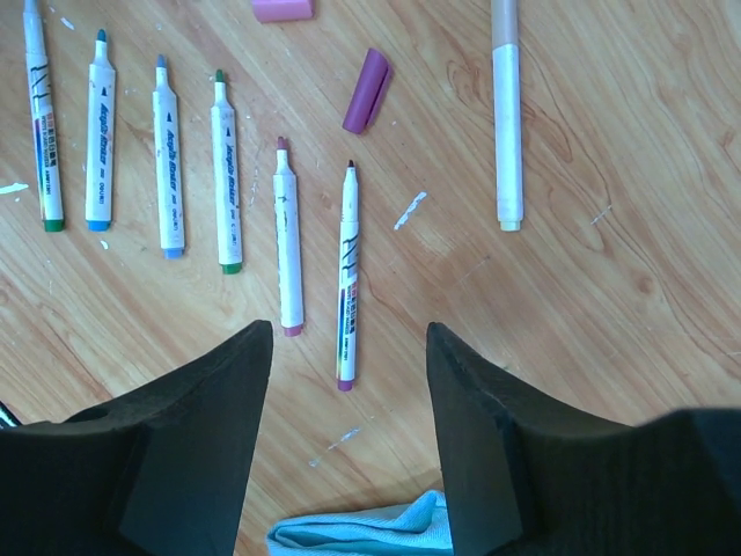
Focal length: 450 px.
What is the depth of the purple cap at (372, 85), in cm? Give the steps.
Real size ≈ 4.1 cm
Opposite edges: (356, 132), (383, 54)
Size in pixels = sqrt((383 - 356)^2 + (132 - 54)^2) = 83 px
Depth = focal length * real size / size in pixels = 450 * 4.1 / 83 = 22.2 cm
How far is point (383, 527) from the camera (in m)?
0.262
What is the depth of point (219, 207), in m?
0.252
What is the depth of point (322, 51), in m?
0.241
